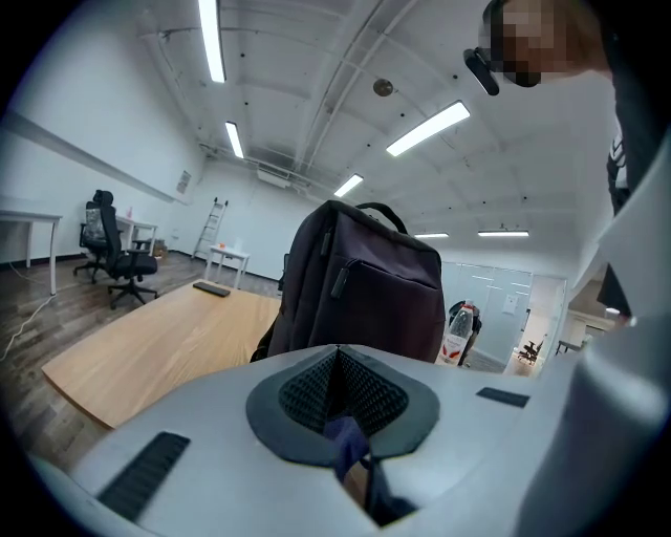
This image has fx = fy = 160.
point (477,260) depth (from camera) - 396.3 cm
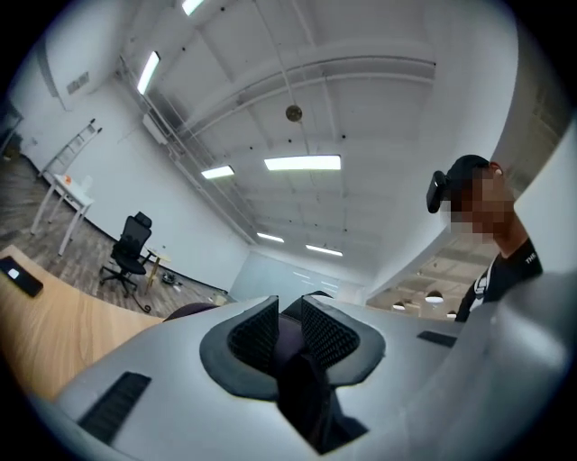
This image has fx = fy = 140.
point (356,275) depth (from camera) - 480.5 cm
